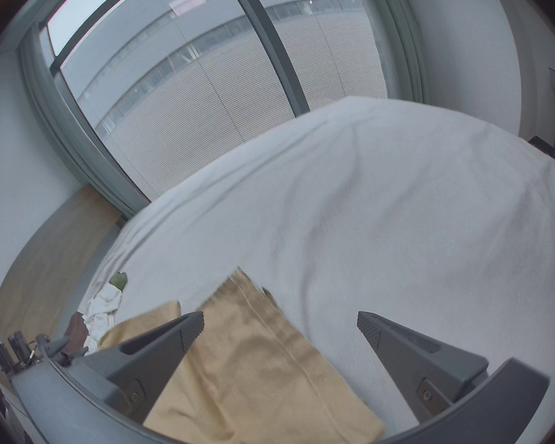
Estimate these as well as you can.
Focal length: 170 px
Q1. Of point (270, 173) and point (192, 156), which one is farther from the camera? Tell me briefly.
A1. Point (192, 156).

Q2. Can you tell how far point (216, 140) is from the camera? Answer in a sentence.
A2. That's 108.2 cm.

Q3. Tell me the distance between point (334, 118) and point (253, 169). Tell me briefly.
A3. Roughly 43.0 cm in a straight line.

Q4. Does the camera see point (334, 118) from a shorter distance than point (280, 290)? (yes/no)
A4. No

